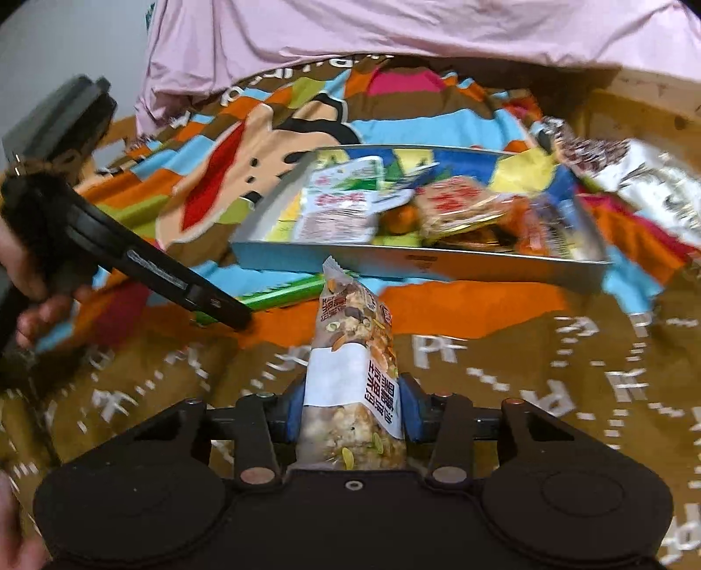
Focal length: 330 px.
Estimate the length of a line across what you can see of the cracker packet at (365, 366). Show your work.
True size ≈ 3.5 cm
Edges: (308, 362), (397, 369)
Size in pixels = √((397 − 308)² + (369 − 362)²) = 89 px
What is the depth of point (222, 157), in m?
0.432
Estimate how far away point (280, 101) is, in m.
0.493
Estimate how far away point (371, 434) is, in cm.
9.9
